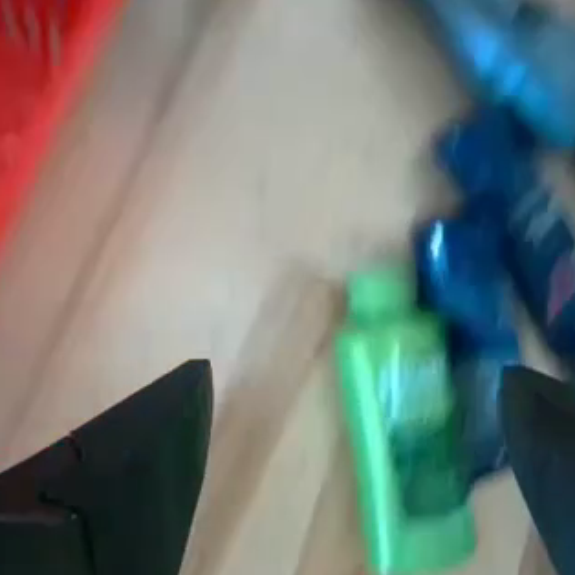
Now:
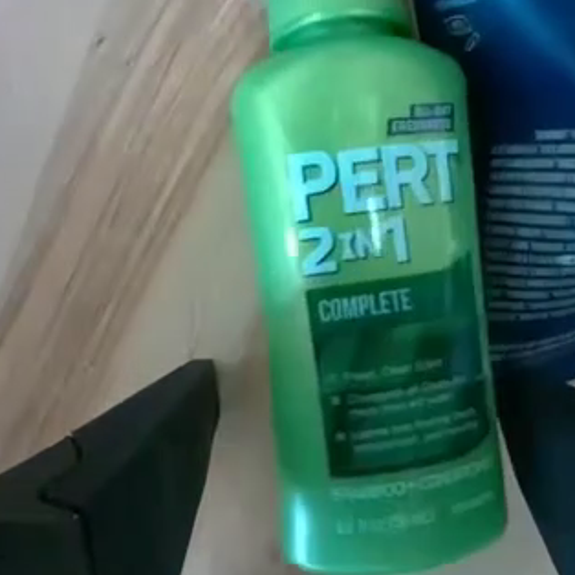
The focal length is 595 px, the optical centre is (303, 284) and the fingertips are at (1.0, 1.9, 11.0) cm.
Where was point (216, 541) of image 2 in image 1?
[315, 565]
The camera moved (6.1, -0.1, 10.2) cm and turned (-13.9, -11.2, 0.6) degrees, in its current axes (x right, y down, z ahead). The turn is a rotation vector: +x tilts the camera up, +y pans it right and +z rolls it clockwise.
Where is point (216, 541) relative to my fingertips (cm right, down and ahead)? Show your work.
Same point in image 1: (315, 565)
Lens distortion: small
Without the rotation = (315, 565) rotated by (13.9, 11.2, -0.6) degrees = (430, 407)
Parallax in x = 430 - 216 = 214 px
Pixels from centre = 430 - 303 = 127 px
Depth = (focal length · move right - pixels from centre · move ahead) / parallax = (595 · 6.1 - 127 · 10.2) / 214 = (3629.5 - 1295.4) / 214 = 2334.1 / 214 = 10.9 cm
Right of the camera = (x - centre x) · depth / focal length = (216 - 303) · 10.9 / 595 = -1.6 cm
Down from the camera = (y - centre y) · depth / focal length = (541 - 284) · 10.9 / 595 = 4.7 cm
Offset = (right, down, depth) - fingertips = (-1.6, 4.7, 10.9) - (1.0, 1.9, 11.0) = (-2.6, 2.8, -0.1) cm
If I closed now, would that point be between the fingertips? no
